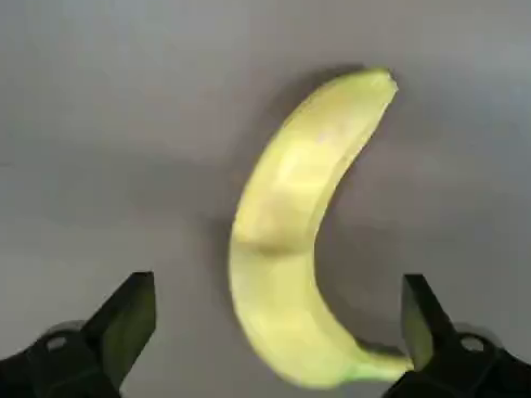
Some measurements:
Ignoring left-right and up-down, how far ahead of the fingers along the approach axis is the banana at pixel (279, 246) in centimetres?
3.6 cm
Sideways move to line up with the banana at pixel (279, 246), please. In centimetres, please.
0.3 cm left
